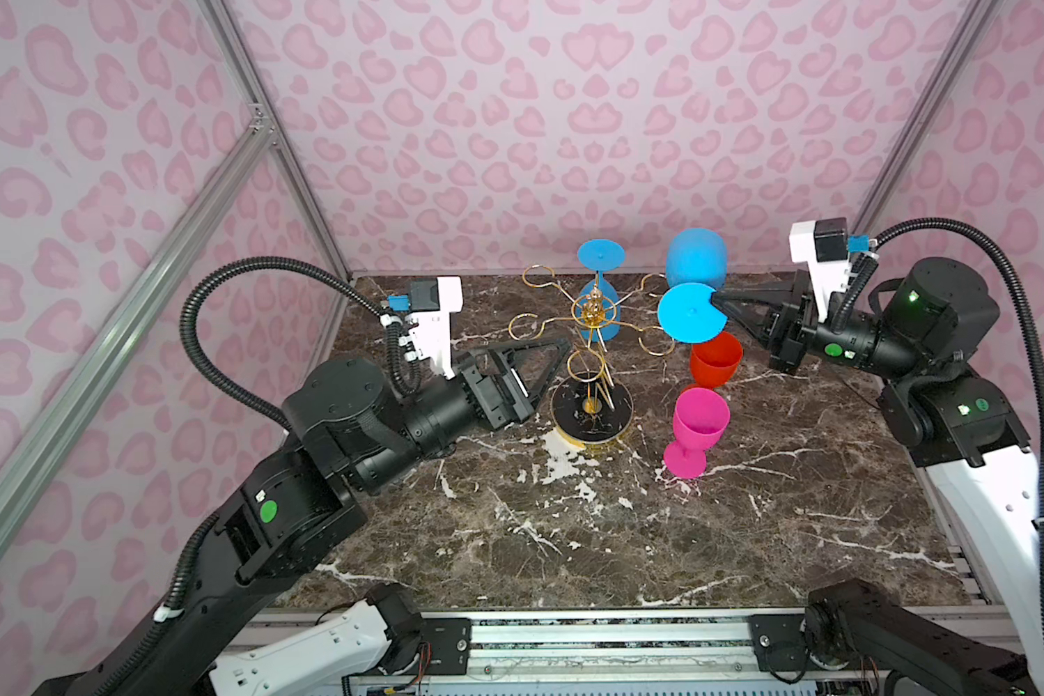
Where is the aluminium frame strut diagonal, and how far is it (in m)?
(44, 442), 0.532 m
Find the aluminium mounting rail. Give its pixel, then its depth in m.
(583, 644), 0.762 m
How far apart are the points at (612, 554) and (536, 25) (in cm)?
87.0
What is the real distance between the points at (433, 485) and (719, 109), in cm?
85.6
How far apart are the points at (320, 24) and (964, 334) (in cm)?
97.2
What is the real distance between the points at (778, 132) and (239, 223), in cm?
99.9
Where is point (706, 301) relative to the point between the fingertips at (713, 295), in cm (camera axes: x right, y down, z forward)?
-0.7, 0.6, 0.3
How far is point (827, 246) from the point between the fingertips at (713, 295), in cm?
12.6
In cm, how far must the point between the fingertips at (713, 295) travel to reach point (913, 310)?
18.1
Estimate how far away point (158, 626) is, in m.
0.377
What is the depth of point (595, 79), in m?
0.929
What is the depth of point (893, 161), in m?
1.021
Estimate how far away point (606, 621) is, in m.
0.780
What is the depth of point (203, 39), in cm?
80.6
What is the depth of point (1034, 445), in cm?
77.4
